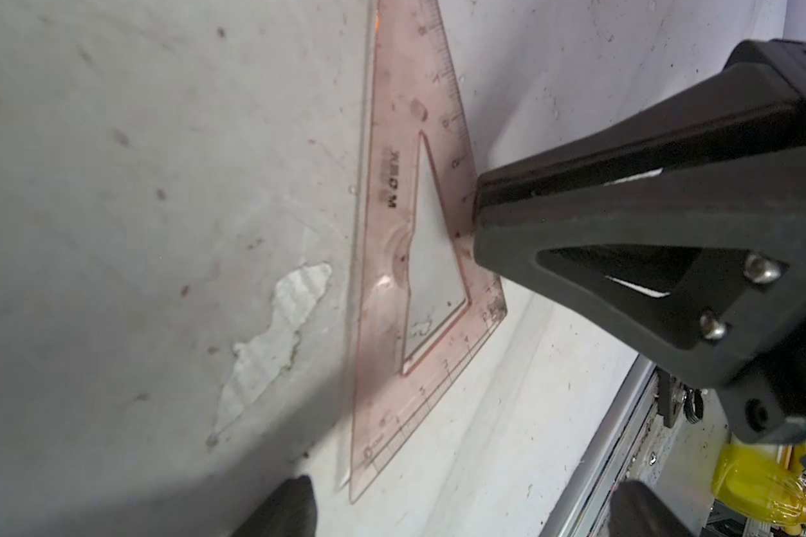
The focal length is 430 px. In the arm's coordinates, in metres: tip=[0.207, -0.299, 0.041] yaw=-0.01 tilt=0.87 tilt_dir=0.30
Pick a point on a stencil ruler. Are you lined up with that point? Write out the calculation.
Stencil ruler: at (431, 314)
Going straight down, the gripper lands at: (386, 446)
Offset right in the picture ≈ 0.016 m
Offset up in the picture ≈ 0.030 m
Picture right, in the arm's axes = (cos(yaw), sin(yaw)) = (cos(-0.01), sin(-0.01)) = (1.000, -0.010)
Picture up, in the arm's axes = (-sin(yaw), cos(yaw)) = (0.010, 1.000)
Move = offset right × picture right + offset up × picture up = 0.016 × (1.000, -0.010) + 0.030 × (0.010, 1.000) = (0.016, 0.030) m
Goal = tip + move = (0.207, -0.299) + (0.016, 0.030) = (0.223, -0.269) m
Distance to move = √(0.016² + 0.030²) = 0.034 m
Lined up (within 0.02 m)? 0.034 ≥ 0.02, so no
